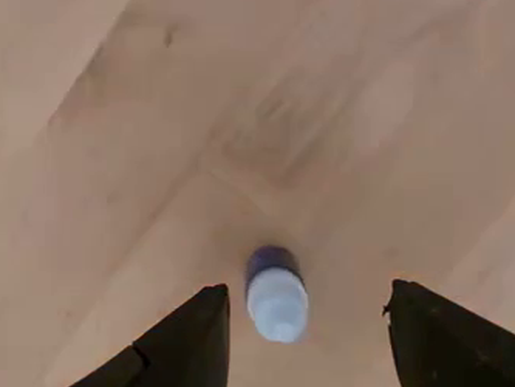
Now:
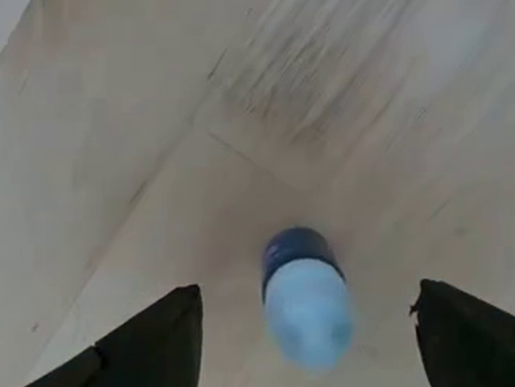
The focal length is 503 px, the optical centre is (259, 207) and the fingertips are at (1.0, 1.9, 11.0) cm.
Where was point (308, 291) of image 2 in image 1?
[278, 292]
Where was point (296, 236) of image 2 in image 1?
[270, 251]
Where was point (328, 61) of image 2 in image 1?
[302, 123]
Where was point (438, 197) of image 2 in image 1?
[377, 225]
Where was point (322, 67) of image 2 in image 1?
[297, 128]
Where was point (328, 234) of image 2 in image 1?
[295, 250]
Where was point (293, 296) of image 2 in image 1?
[267, 295]
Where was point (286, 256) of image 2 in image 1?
[263, 265]
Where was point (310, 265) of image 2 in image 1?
[280, 273]
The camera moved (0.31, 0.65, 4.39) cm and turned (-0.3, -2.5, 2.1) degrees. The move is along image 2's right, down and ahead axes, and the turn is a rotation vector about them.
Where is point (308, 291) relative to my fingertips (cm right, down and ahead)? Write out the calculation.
Same point in image 1: (278, 292)
Lens distortion: small
Corrected for the turn = (278, 292) rotated by (0.3, 2.5, -2.1) degrees = (303, 288)
Parallax in x = 303 - 308 = -5 px, too small to triangulate
Depth ~ 9.8 cm
Right of the camera = (x - centre x) * depth / focal length = (308 - 259) * 9.8 / 503 = 1.0 cm
Down from the camera = (y - centre y) * depth / focal length = (291 - 207) * 9.8 / 503 = 1.6 cm
From the fingertips = (right, down, depth) - fingertips = (1.0, 1.6, 9.8) - (1.0, 1.9, 11.0) = (0.0, -0.3, -1.2) cm
Between the fingers? yes
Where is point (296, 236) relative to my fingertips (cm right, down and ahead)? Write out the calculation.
Same point in image 1: (270, 251)
Lens distortion: small
Corrected for the turn = (270, 251) rotated by (0.3, 2.5, -2.1) degrees = (294, 248)
Parallax in y = 248 - 236 = 12 px
Pixels from centre = 248 - 207 = 41 px
Depth = (focal length * move down - pixels from centre * move ahead) / parallax = (503 * 0.65 - 41 * 4.39) / 12 = (326.95 - 179.99) / 12 = 146.96 / 12 = 12.2 cm
Right of the camera = (x - centre x) * depth / focal length = (296 - 259) * 12.2 / 503 = 0.9 cm
Down from the camera = (y - centre y) * depth / focal length = (236 - 207) * 12.2 / 503 = 0.7 cm
From the fingertips = (right, down, depth) - fingertips = (0.9, 0.7, 12.2) - (1.0, 1.9, 11.0) = (-0.1, -1.2, 1.2) cm
Between the fingers? no
